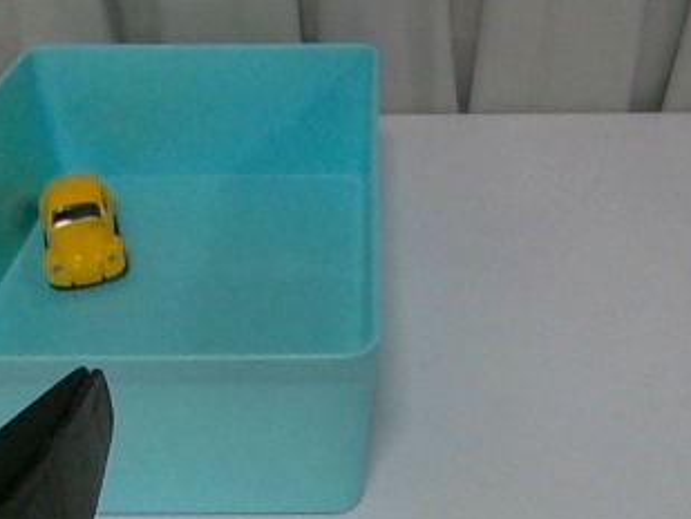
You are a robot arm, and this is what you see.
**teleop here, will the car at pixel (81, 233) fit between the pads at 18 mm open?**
no

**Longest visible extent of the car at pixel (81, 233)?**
Around 68 mm long.

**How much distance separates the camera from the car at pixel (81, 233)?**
Somewhere near 517 mm.

